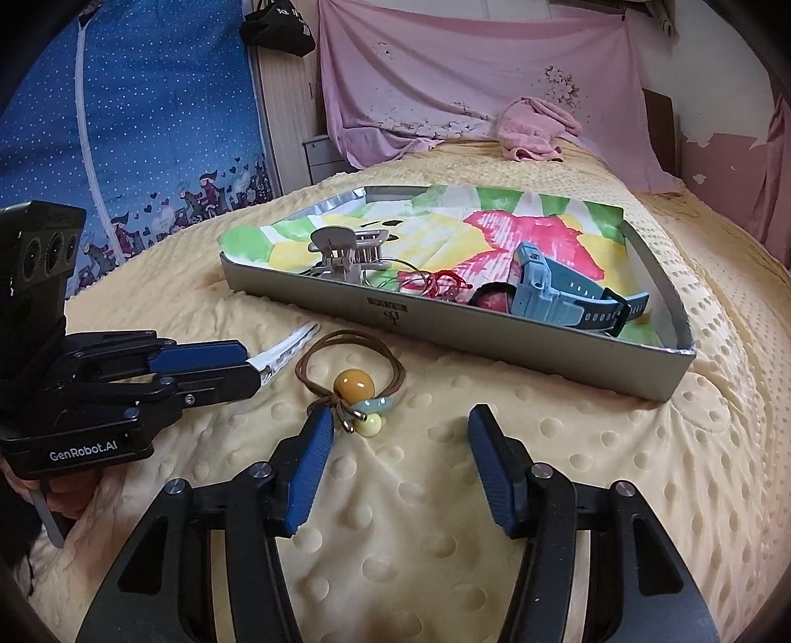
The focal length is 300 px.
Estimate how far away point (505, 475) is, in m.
0.075
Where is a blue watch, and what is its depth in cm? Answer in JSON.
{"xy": [553, 293], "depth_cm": 13.9}
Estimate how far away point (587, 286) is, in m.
0.160
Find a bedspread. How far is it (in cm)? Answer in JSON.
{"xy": [399, 552], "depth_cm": 8.0}
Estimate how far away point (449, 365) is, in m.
0.150
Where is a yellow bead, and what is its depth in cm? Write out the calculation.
Position in the image: (352, 385)
Edges: (335, 392), (371, 379)
Span in the image = √((371 - 335)² + (392 - 379)²) = 38 px
True span ≈ 1.7 cm
Depth = focal length × true span / span in the image = 300 × 1.7 / 38 = 13.4 cm
